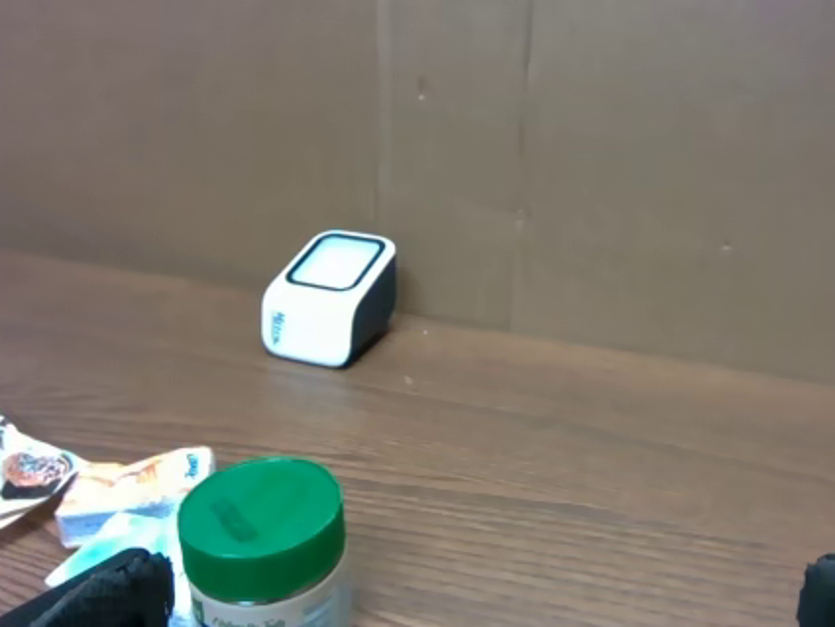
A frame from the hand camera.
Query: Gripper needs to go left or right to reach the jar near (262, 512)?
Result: Left
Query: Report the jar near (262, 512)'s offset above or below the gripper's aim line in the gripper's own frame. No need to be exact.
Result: 10 cm down
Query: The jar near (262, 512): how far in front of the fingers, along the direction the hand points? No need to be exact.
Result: Approx. 14 cm
